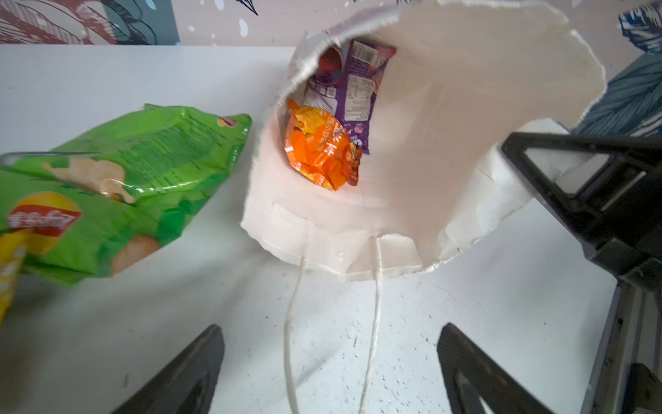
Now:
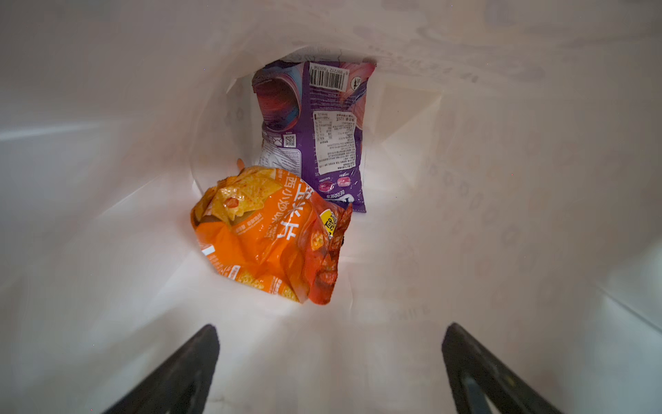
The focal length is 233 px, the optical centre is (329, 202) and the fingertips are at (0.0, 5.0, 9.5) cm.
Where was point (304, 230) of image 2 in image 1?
[342, 149]
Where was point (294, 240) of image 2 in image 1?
[333, 155]
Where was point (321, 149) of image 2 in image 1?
[348, 103]
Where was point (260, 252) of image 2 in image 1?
[313, 158]
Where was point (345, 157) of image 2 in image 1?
[362, 112]
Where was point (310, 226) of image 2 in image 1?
[345, 147]
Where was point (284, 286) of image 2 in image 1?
[326, 180]
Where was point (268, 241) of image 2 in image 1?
[318, 153]
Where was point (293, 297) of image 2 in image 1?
[330, 187]
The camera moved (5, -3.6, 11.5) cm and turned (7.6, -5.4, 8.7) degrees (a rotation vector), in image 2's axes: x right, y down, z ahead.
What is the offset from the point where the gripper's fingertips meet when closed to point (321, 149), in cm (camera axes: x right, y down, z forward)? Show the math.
Match in image 1: (348, 103)
Lens distortion: small
Corrected for the turn = (348, 103) rotated by (-7.6, 5.4, -8.7) degrees = (356, 134)
Parallax in x = 356 - 321 = 35 px
Pixels from centre = 356 - 329 = 27 px
Depth = (focal length * move right - pixels from centre * move ahead) / parallax = (233 * 5 - 27 * 11.5) / 35 = (1165 - 310.5) / 35 = 854.5 / 35 = 24.4 cm
Right of the camera: about -0.9 cm
Down from the camera: about -5.1 cm
From the fingertips = (right, down, depth) - fingertips = (-0.9, -5.1, 24.4) - (0.0, 5.0, 9.5) = (-0.9, -10.1, 14.9) cm
Between the fingers? no
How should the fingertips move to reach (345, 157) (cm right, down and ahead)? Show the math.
Match in image 1: (362, 112)
Lens distortion: small
Corrected for the turn = (362, 112) rotated by (-7.6, 5.4, -8.7) degrees = (371, 139)
Parallax in x = 371 - 345 = 26 px
Pixels from centre = 371 - 329 = 42 px
Depth = (focal length * move right - pixels from centre * move ahead) / parallax = (233 * 5 - 42 * 11.5) / 26 = (1165 - 483) / 26 = 682 / 26 = 26.2 cm
Right of the camera: about 1.8 cm
Down from the camera: about -4.7 cm
From the fingertips = (right, down, depth) - fingertips = (1.8, -4.7, 26.2) - (0.0, 5.0, 9.5) = (1.8, -9.7, 16.7) cm
Between the fingers? no
